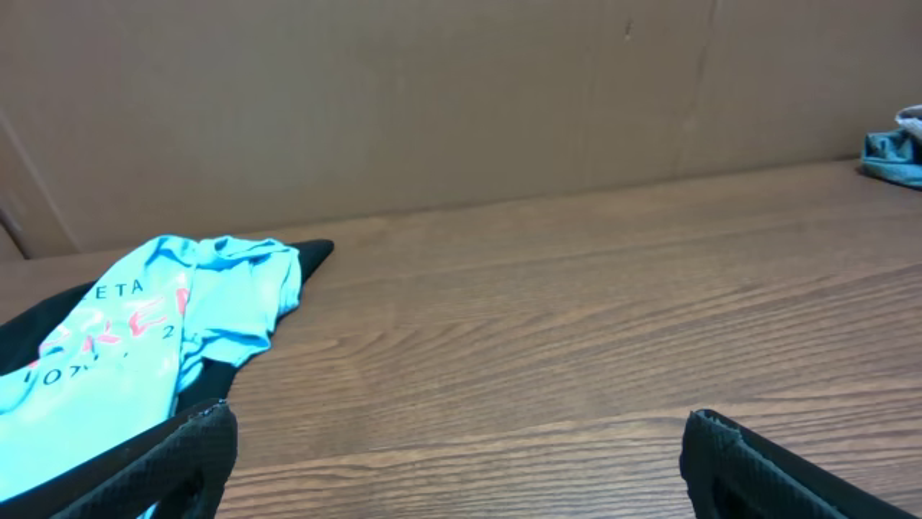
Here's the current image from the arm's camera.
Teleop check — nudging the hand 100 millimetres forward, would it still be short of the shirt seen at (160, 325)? Yes
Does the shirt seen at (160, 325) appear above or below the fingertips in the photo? Above
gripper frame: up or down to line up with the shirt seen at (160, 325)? Down
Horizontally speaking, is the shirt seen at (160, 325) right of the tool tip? No
